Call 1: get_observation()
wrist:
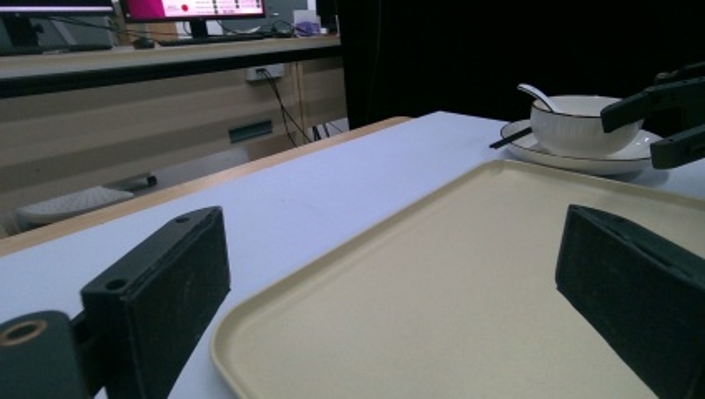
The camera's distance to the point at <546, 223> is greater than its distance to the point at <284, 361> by 12 cm.
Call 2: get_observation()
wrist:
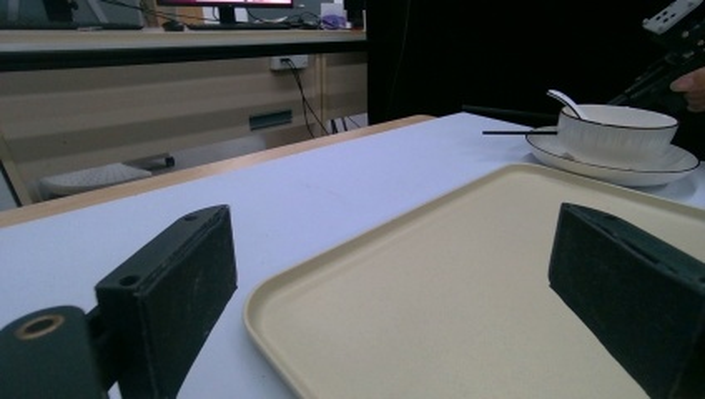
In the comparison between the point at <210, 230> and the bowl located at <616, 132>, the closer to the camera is the point at <210, 230>.
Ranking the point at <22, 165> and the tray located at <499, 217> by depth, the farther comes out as the point at <22, 165>.
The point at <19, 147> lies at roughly 107 cm from the camera.
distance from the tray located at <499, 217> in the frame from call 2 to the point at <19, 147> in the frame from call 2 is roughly 137 cm
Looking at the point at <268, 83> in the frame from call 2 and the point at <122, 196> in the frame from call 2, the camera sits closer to the point at <122, 196> in the frame from call 2.
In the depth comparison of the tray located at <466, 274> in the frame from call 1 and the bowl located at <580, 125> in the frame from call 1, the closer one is the tray.
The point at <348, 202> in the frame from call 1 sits 38 cm from the camera.
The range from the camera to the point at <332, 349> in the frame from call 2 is 20 cm.
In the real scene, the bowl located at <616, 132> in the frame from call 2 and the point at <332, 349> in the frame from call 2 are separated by 37 cm, point to point.
